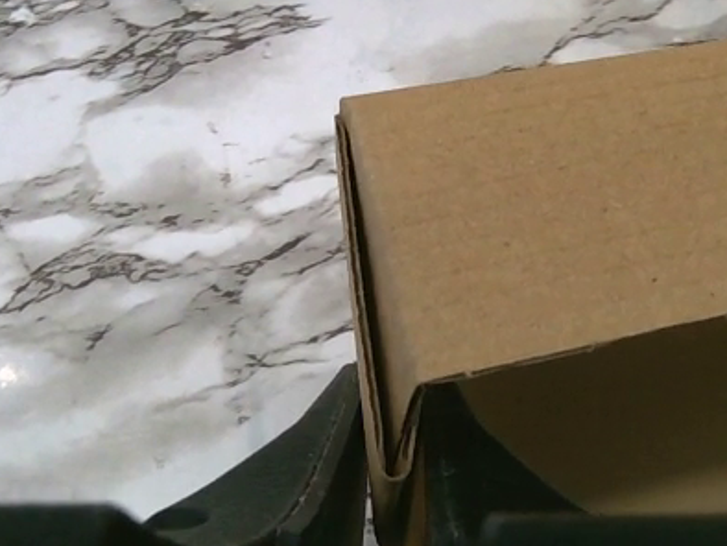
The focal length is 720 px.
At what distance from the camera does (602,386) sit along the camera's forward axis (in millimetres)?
170

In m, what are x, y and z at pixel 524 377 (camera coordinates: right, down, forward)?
(0.039, 0.025, 0.173)

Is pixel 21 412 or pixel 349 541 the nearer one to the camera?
pixel 349 541

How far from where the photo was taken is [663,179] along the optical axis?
0.372 feet

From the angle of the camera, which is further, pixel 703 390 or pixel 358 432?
pixel 703 390

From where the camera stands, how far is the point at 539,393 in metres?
0.171

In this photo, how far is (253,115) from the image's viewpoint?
0.697ft

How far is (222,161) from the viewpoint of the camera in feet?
0.678

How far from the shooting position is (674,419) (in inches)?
6.50

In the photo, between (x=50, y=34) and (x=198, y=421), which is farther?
(x=50, y=34)

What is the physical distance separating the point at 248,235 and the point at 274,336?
0.098 ft

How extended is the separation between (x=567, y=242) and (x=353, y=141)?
0.044 metres

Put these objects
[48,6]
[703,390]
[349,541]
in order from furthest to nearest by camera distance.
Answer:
[48,6] > [703,390] > [349,541]

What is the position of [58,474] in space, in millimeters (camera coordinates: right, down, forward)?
(-71, 48, 174)

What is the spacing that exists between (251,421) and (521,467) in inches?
3.83

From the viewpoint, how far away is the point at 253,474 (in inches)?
3.57

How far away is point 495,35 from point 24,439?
0.169 m

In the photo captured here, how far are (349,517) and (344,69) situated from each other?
0.487 ft

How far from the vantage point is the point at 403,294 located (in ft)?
0.349

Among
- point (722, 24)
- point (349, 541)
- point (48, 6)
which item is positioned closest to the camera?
point (349, 541)

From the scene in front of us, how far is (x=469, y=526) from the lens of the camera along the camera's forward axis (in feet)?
0.229

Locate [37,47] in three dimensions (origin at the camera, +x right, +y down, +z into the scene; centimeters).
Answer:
(-9.8, -6.8, 22.9)

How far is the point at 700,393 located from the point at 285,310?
10.5 cm
